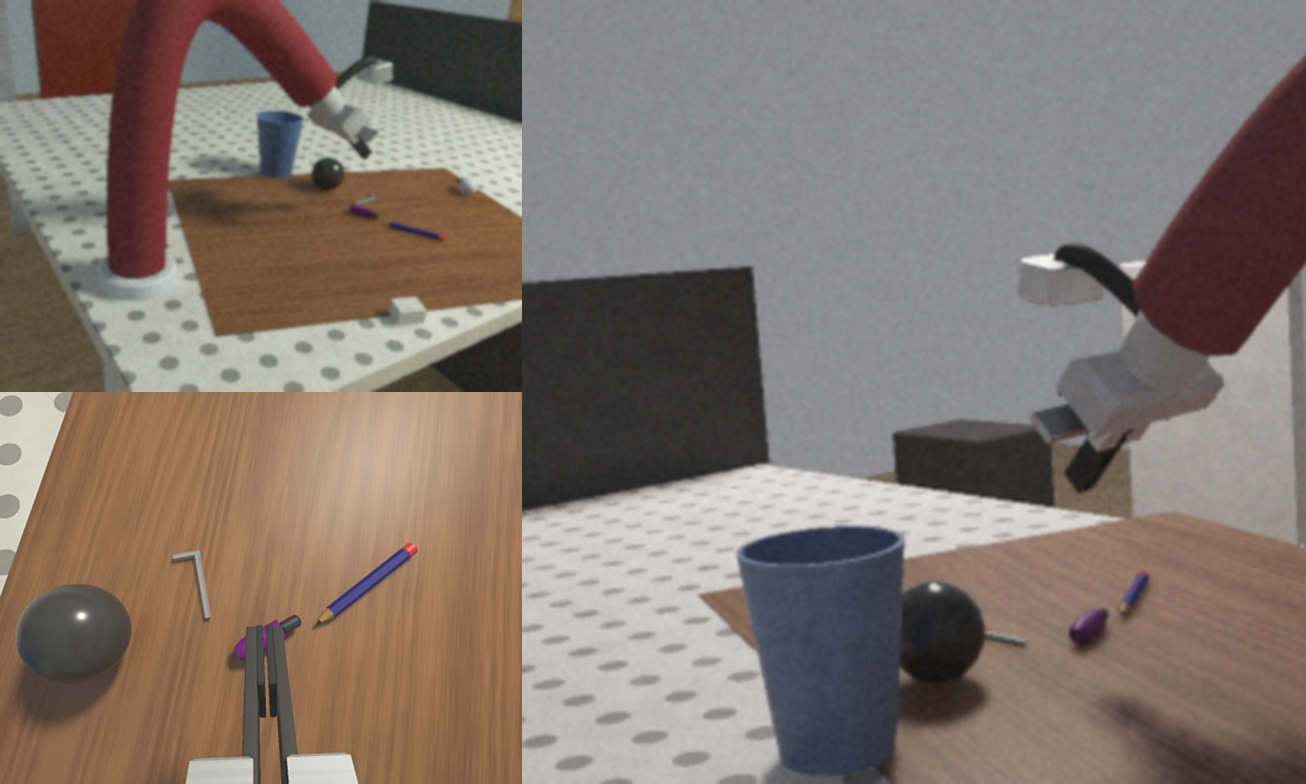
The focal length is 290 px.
The hex key at (200, 578) and the ball at (73, 633): which of them is farther from the lens?
Probably the hex key.
The pencil at (368, 582) and the spot at (197, 407): which of them is farther from the lens?
Probably the spot at (197, 407).
The spot at (178, 658) and the spot at (117, 626): which of them is farther from the lens?
Probably the spot at (178, 658).
The spot at (414, 672) and the spot at (62, 619): which of them is farther from the lens?
Probably the spot at (414, 672).
How far does the hex key at (200, 578) sit from the ball at (73, 633)? Round it.
Around 3 in.
